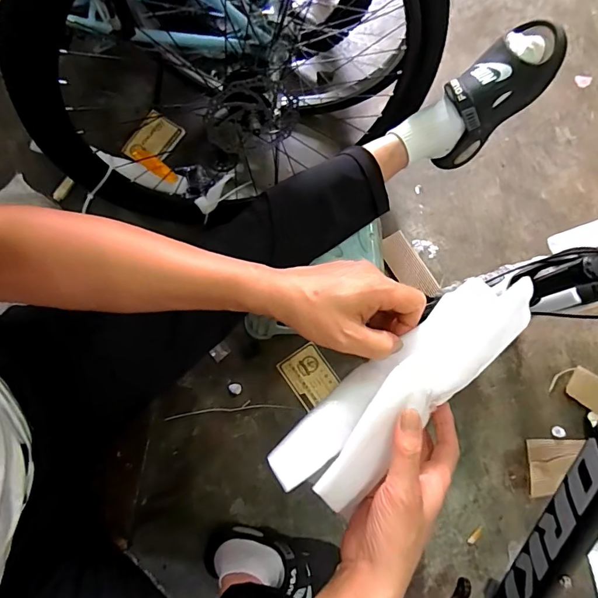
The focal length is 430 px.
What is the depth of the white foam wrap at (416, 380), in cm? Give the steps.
Opposite edges: (314, 492), (529, 277)
Physical span: about 26.3 cm
Span in pixels = sqrt((529 - 314)^2 + (492 - 277)^2) = 304 px
Depth = focal length * physical span / span in pixels = 430 * 26.3 / 304 = 37.2 cm
